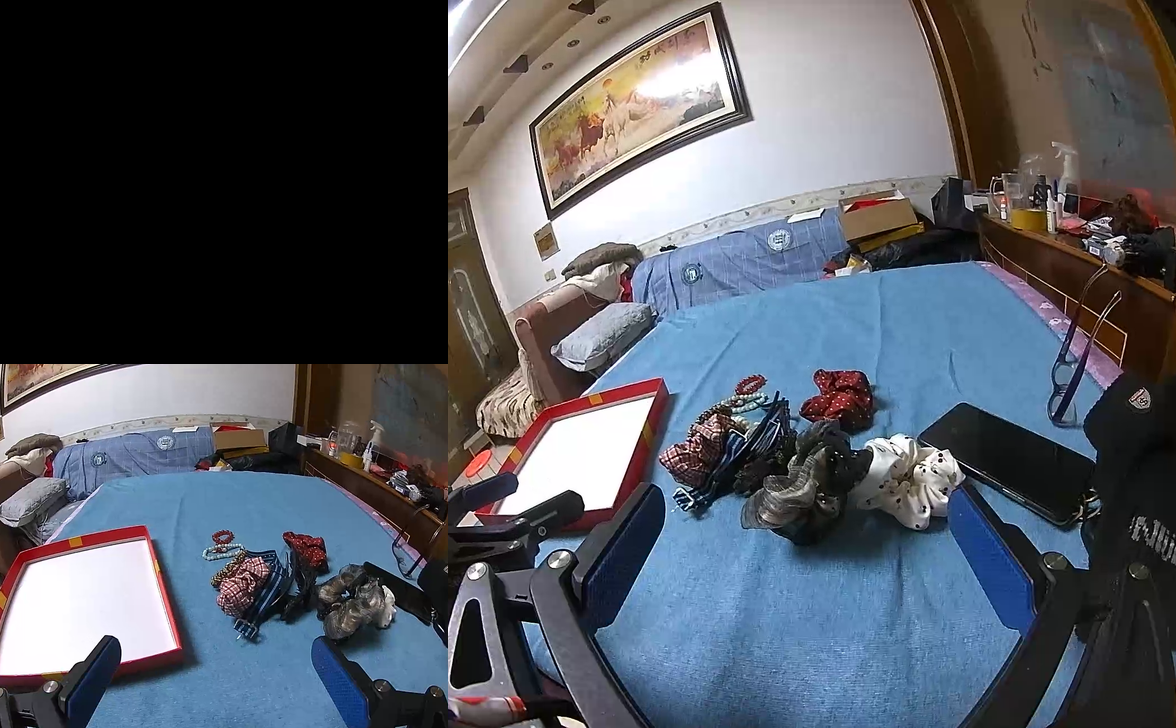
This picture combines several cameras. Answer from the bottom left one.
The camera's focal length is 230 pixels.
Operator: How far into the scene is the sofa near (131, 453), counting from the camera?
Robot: 1588 mm, roughly.
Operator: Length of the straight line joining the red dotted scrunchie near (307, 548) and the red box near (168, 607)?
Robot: 243 mm
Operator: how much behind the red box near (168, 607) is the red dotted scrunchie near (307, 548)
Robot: 122 mm farther.
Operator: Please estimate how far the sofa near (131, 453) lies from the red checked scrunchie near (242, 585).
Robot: Best guess: 1724 mm.
